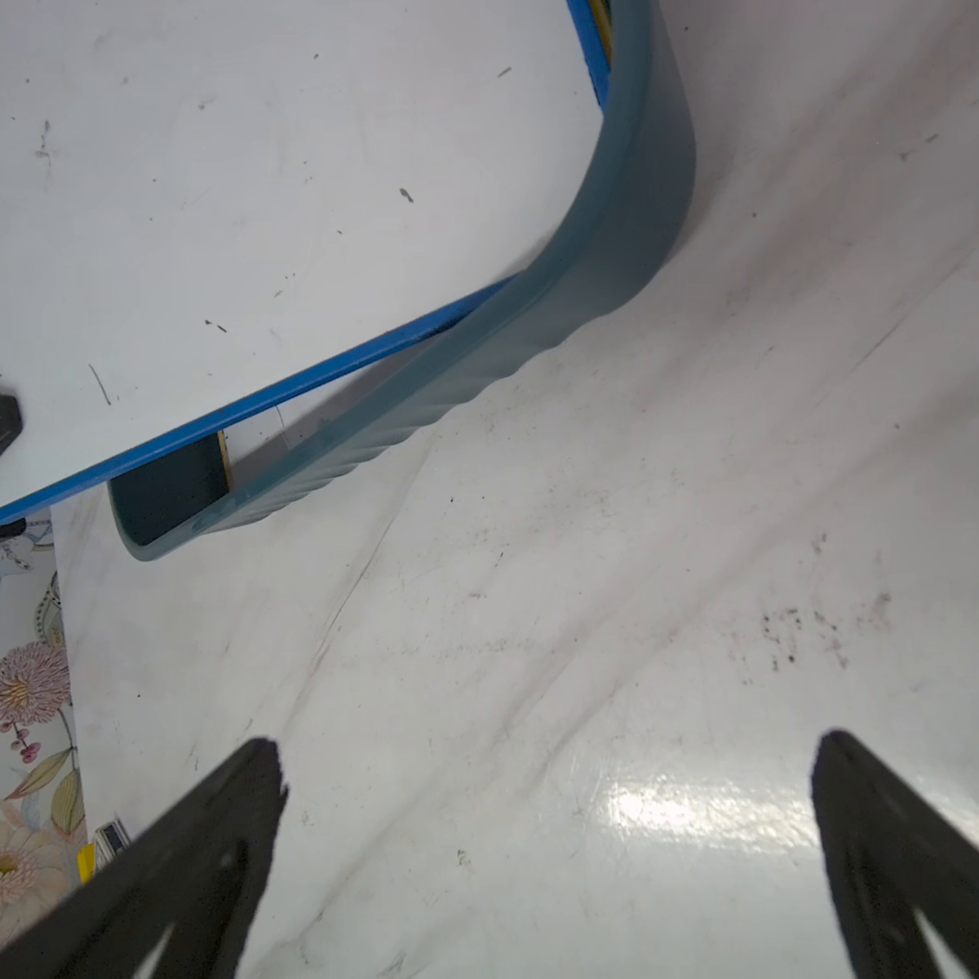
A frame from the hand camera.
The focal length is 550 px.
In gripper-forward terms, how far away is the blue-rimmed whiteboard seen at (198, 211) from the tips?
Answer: The blue-rimmed whiteboard seen at (198, 211) is 15 centimetres ahead.
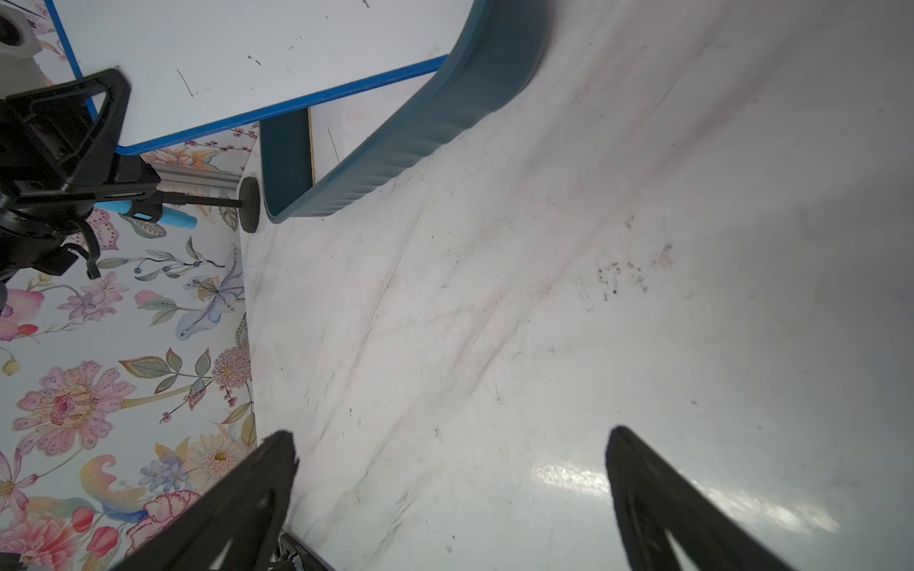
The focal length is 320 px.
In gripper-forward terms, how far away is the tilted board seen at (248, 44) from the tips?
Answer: The tilted board seen at (248, 44) is 17 centimetres ahead.
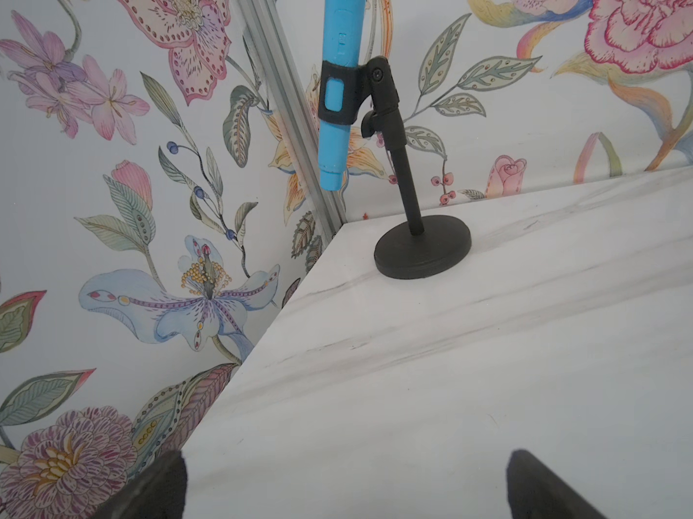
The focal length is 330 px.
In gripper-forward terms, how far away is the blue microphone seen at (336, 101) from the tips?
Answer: The blue microphone seen at (336, 101) is 28 centimetres ahead.
